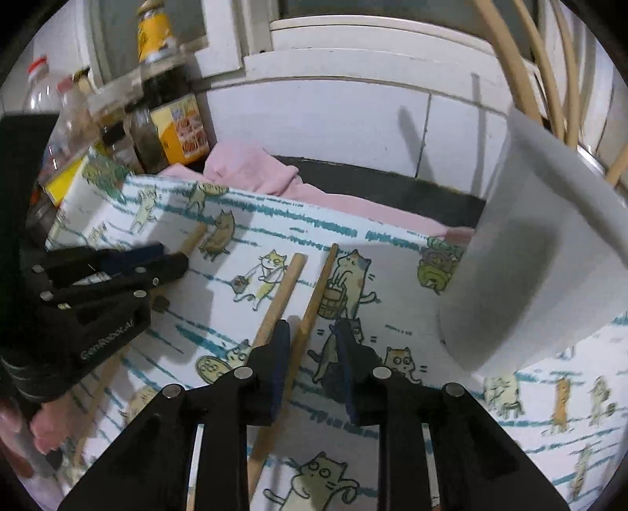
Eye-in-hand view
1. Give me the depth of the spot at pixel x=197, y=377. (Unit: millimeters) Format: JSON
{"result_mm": 119}
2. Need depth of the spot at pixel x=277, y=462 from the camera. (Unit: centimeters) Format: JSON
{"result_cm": 9.2}
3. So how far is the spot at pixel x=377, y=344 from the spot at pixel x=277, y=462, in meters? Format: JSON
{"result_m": 0.087}
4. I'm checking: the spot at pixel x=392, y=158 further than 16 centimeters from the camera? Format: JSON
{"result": true}
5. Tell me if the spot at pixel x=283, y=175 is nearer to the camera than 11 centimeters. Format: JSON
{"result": false}
